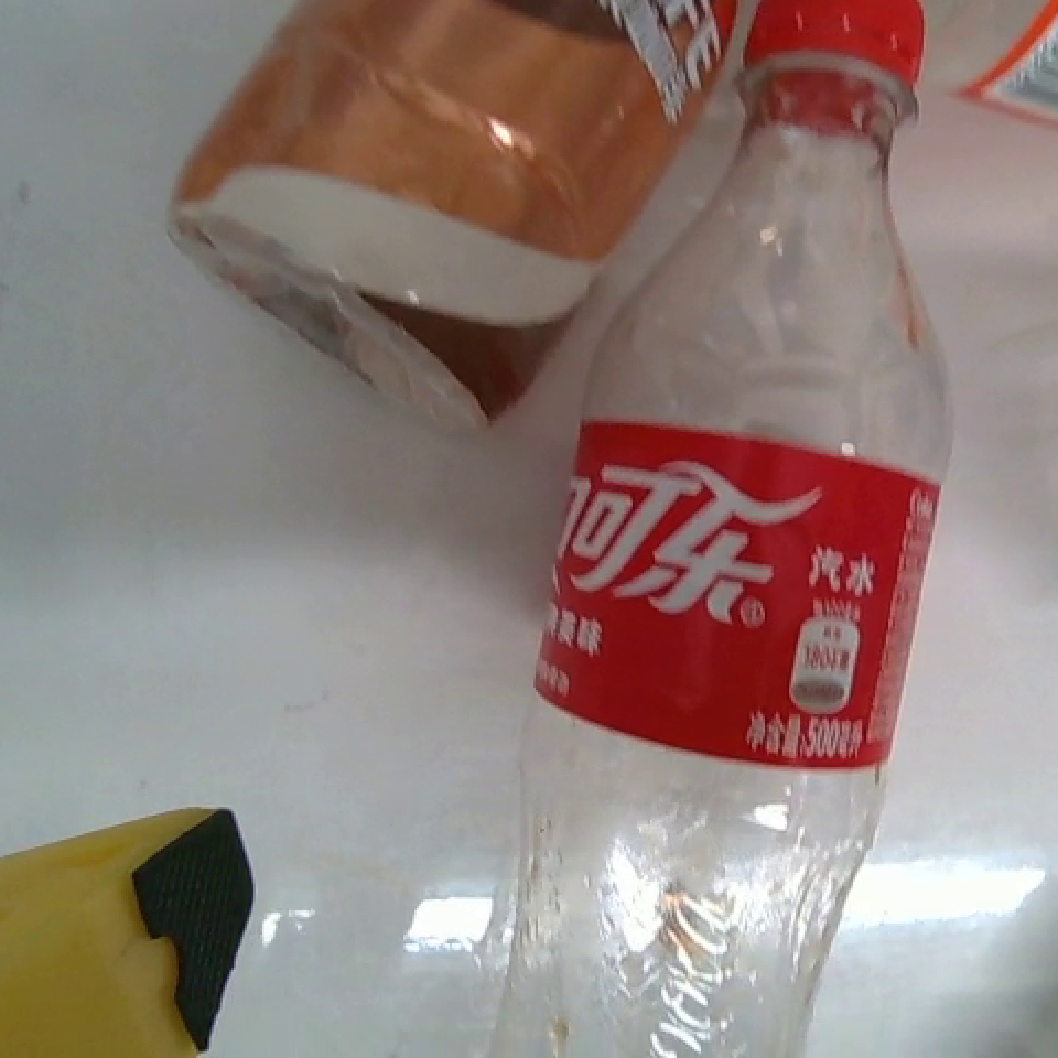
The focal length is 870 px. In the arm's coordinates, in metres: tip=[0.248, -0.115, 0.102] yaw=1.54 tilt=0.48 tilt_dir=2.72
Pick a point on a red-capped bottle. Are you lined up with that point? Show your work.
Red-capped bottle: at (763, 457)
Spot straight below the gripper: (632, 771)
Offset right in the image ≈ 0.019 m
Offset up in the image ≈ 0.044 m
Image right, in the arm's axes = (cos(yaw), sin(yaw)) = (cos(1.54), sin(1.54)) = (0.031, 1.000)
Image up, in the arm's axes = (-sin(yaw), cos(yaw)) = (-1.000, 0.031)
Move = offset right × image right + offset up × image up = 0.019 × (0.031, 1.000) + 0.044 × (-1.000, 0.031) = (-0.043, 0.020) m
Target = tip + move = (0.248, -0.115) + (-0.043, 0.020) = (0.205, -0.095) m
Length of the move = √((-0.043)² + 0.020²) = 0.047 m
Lined up (within 0.02 m)? 0.047 ≥ 0.02, so no
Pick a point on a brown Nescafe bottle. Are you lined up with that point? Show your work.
Brown Nescafe bottle: at (422, 175)
Spot straight below the gripper: (632, 771)
Offset right in the image ≈ -0.026 m
Offset up in the image ≈ 0.078 m
Image right, in the arm's axes = (cos(yaw), sin(yaw)) = (cos(1.54), sin(1.54)) = (0.031, 1.000)
Image up, in the arm's axes = (-sin(yaw), cos(yaw)) = (-1.000, 0.031)
Move = offset right × image right + offset up × image up = -0.026 × (0.031, 1.000) + 0.078 × (-1.000, 0.031) = (-0.079, -0.024) m
Target = tip + move = (0.248, -0.115) + (-0.079, -0.024) = (0.169, -0.139) m
Length of the move = √((-0.079)² + (-0.024)²) = 0.083 m
Lined up (within 0.02 m)? 0.083 ≥ 0.02, so no
